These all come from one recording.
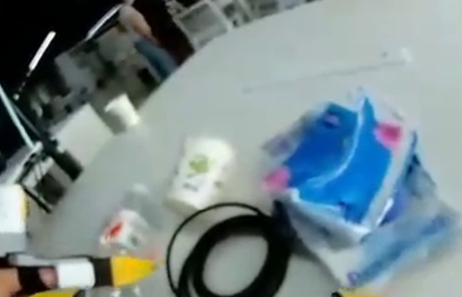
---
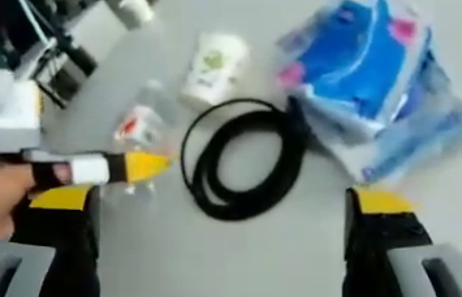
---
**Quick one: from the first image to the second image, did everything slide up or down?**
up

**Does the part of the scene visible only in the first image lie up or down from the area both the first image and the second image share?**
up

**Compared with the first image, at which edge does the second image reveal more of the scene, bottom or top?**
bottom

